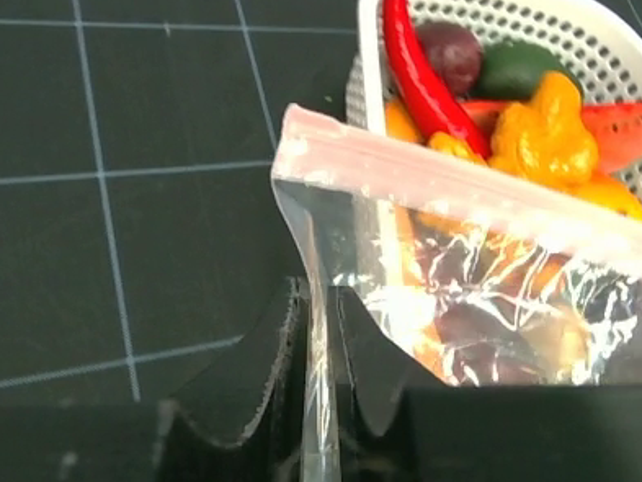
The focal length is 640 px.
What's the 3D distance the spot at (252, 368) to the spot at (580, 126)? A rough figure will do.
I'd say 35 cm.
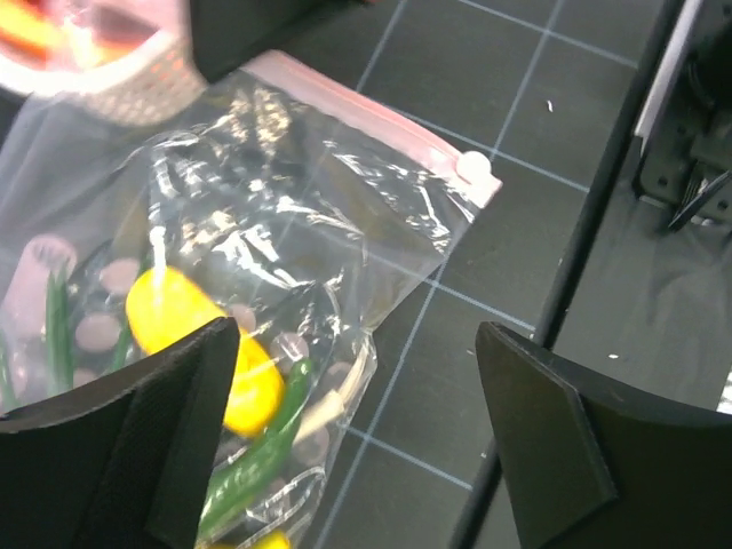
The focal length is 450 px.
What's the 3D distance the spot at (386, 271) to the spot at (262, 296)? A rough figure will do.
I'd say 8 cm.
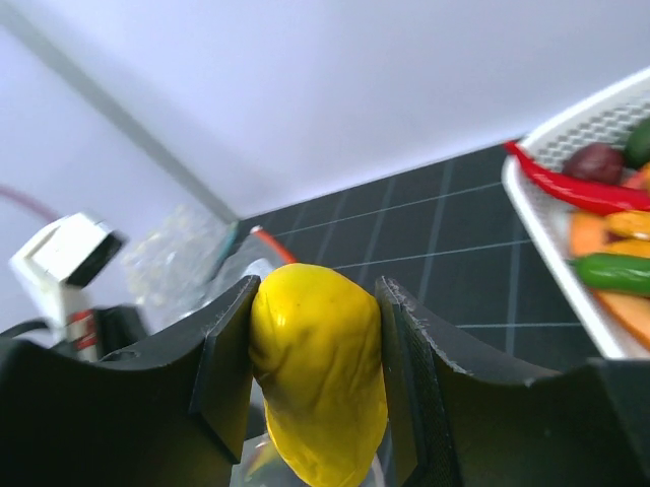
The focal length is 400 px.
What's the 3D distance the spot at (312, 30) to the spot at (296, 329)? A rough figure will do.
I'd say 56 cm.
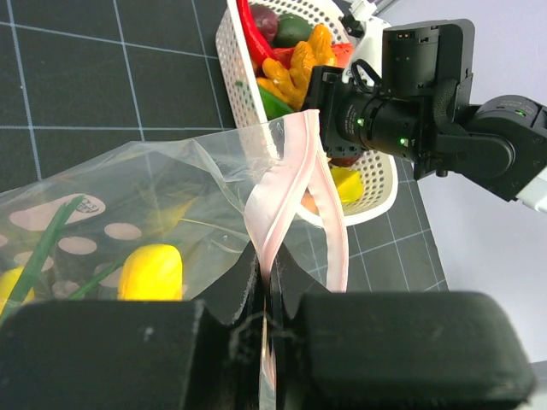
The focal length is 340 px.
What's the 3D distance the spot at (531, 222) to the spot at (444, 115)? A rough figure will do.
I'd say 49 cm.
